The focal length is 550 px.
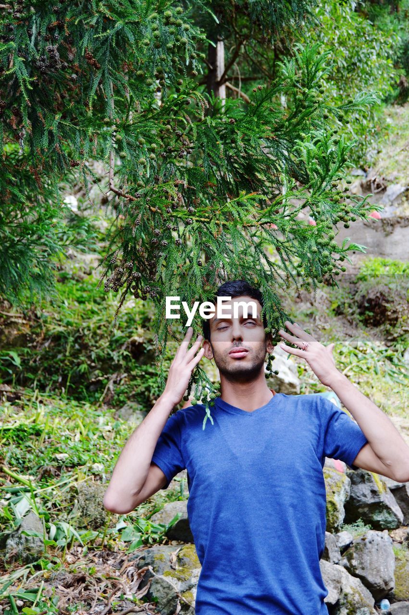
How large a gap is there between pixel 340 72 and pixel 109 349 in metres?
4.77

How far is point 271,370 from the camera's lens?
235 cm

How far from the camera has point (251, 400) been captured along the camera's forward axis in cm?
222

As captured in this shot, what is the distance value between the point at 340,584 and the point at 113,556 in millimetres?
1575

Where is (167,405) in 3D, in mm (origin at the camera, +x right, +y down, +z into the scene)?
(-138, 370, 2062)

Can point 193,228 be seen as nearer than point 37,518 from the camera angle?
Yes

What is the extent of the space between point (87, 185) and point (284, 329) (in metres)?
1.09

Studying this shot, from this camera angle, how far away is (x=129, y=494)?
6.55 feet

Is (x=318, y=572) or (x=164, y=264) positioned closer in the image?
(x=318, y=572)

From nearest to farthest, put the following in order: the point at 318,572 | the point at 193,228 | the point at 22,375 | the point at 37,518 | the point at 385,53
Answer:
1. the point at 318,572
2. the point at 193,228
3. the point at 37,518
4. the point at 22,375
5. the point at 385,53

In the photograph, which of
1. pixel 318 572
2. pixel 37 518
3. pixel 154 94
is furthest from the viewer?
pixel 37 518

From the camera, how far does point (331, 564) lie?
3.65 m

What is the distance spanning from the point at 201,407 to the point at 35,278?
3328 mm

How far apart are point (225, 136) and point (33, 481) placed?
3.26 metres

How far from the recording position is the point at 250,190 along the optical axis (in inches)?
111

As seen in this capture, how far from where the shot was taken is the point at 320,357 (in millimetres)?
2088

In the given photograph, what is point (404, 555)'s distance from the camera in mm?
4320

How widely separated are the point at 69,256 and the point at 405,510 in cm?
556

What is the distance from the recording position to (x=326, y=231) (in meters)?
2.27

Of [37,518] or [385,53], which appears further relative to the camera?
[385,53]

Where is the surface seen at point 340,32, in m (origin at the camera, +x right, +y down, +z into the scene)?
(1.71, -3.47, 6.87)

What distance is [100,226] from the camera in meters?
9.02

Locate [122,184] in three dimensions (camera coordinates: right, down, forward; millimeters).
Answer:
(-390, -587, 2605)
